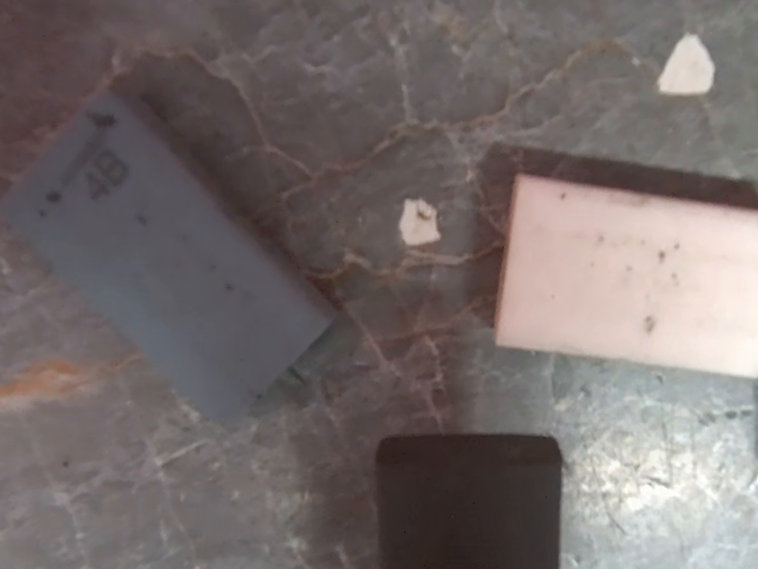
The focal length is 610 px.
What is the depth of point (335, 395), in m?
0.11
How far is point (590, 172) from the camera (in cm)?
10.0
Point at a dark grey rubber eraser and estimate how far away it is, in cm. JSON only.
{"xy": [132, 227], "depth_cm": 8.9}
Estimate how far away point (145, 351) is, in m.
0.09
